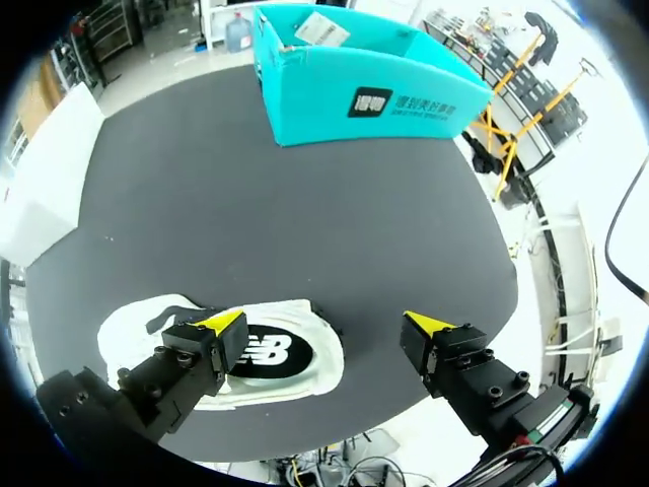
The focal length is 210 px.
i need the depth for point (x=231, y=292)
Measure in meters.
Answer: Roughly 0.224 meters from the viewpoint.
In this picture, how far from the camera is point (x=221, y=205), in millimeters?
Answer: About 250 millimeters from the camera.
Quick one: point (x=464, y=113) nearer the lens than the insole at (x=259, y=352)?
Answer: No
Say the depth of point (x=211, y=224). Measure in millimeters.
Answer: 240 millimeters or so.
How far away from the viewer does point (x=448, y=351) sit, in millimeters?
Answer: Close to 62 millimeters.
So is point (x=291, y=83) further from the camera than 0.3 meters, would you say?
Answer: No
